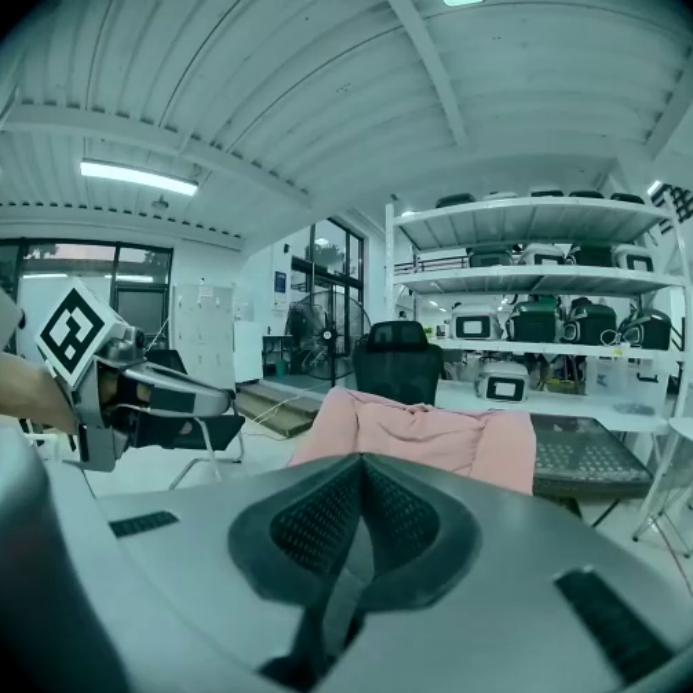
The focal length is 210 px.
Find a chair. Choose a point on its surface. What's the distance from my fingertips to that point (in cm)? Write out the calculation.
Where the fingertips would meet: at (348, 450), depth ≈ 10.7 cm
Chair: at (396, 369), depth ≈ 120.2 cm
Forward = object depth − fingertip depth = 120.2 − 10.7 = 109.5 cm
Right of the fingertips ≈ 20.8 cm
Down from the fingertips ≈ 4.8 cm
Total distance = √(forward² + right² + down²) = √(109.5² + 20.8² + 4.8²) = 111.6 cm
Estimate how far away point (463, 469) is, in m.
0.49
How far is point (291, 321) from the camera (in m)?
4.56
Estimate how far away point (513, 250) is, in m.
1.47
